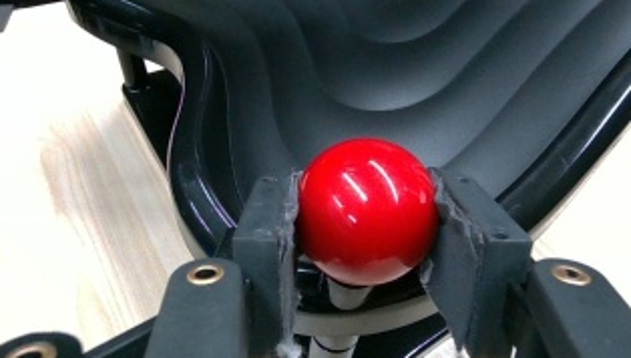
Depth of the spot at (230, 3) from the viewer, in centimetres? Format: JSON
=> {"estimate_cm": 20.5}
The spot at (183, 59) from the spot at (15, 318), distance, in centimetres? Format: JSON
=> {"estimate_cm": 15.5}
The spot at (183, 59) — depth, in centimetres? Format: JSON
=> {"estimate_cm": 17.3}
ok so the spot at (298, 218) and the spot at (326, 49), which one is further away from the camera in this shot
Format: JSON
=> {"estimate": "spot at (326, 49)"}
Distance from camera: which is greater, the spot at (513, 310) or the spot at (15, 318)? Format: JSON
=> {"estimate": "spot at (15, 318)"}
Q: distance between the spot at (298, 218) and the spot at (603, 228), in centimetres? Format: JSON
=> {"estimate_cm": 26.2}
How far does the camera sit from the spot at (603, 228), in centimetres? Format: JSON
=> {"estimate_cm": 27.4}
